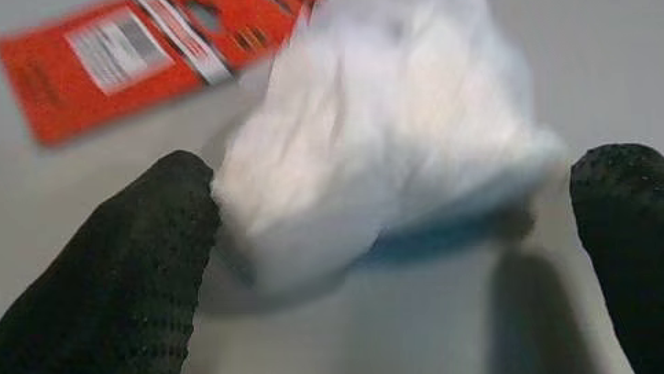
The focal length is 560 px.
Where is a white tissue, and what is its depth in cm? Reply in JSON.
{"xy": [392, 123], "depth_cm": 9.1}
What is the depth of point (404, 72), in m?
0.096
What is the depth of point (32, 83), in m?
0.144
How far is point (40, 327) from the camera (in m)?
0.059
